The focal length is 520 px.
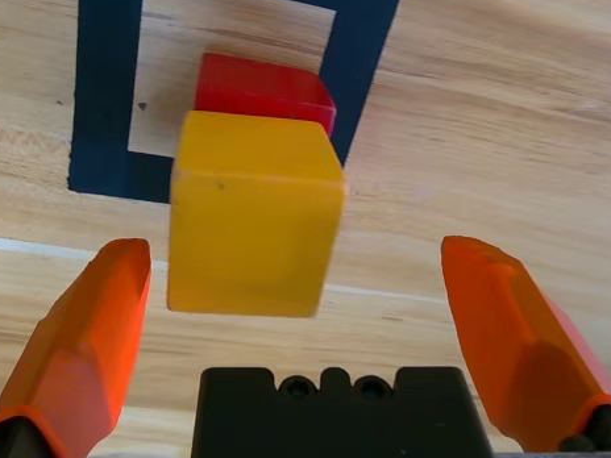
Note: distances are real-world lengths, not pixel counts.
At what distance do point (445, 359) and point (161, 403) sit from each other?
0.480 feet

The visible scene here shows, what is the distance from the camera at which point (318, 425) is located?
0.07 m

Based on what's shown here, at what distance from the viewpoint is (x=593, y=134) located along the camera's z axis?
0.21 m

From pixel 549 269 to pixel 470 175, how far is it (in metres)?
0.07

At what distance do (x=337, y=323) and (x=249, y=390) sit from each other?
6.71 inches

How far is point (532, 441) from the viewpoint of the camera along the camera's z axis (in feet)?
0.36

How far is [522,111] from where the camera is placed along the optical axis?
20.1cm

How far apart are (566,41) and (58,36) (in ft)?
0.58

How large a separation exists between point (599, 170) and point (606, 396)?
0.505ft

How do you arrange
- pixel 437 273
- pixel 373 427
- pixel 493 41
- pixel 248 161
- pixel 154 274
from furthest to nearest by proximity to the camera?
pixel 437 273
pixel 154 274
pixel 493 41
pixel 248 161
pixel 373 427

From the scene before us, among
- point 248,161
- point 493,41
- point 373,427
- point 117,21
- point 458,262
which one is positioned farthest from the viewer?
point 493,41

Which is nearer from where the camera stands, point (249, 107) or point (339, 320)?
point (249, 107)

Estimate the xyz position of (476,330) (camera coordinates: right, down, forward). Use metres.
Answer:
(0.042, 0.025, 0.130)

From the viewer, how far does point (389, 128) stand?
19.7 centimetres

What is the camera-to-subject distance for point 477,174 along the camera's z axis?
0.21 meters

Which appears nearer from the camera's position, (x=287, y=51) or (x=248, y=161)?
(x=248, y=161)

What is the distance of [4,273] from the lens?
0.21m

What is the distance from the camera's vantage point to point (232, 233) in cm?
11.7

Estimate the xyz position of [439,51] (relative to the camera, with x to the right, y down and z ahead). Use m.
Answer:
(0.047, -0.063, 0.184)

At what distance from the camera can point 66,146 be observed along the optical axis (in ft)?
0.60

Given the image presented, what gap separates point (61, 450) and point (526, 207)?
20.0cm

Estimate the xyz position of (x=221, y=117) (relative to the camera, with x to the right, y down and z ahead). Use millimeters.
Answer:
(-22, -29, 136)
